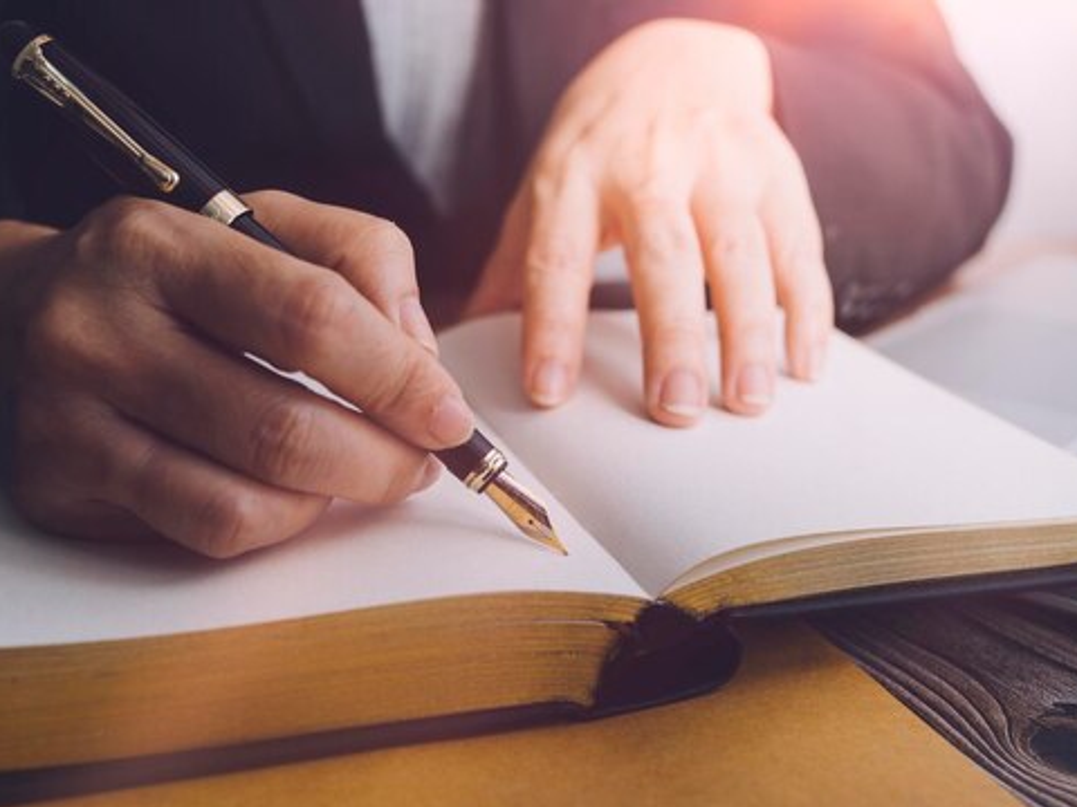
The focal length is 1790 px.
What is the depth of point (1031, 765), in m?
0.299
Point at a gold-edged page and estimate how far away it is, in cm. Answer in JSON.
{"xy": [265, 577], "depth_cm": 30.1}
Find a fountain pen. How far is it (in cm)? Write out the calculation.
Location: (223, 205)
Opposite edges: (3, 25), (564, 550)
Span in the image = sqrt((564 - 3)^2 + (550 - 25)^2) = 768 px
Actual span ≈ 14.0 cm
Distance from the camera = focal length * actual span / span in the image = 1790 * 14.0 / 768 = 32.6 cm
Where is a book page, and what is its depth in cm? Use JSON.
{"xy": [772, 453], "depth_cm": 35.3}
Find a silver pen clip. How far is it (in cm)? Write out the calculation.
Location: (88, 110)
Opposite edges: (19, 52), (176, 187)
Span in the image = sqrt((176 - 19)^2 + (187 - 52)^2) = 207 px
Actual span ≈ 3.8 cm
Distance from the camera = focal length * actual span / span in the image = 1790 * 3.8 / 207 = 32.9 cm
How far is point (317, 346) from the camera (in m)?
0.300
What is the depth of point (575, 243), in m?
0.415
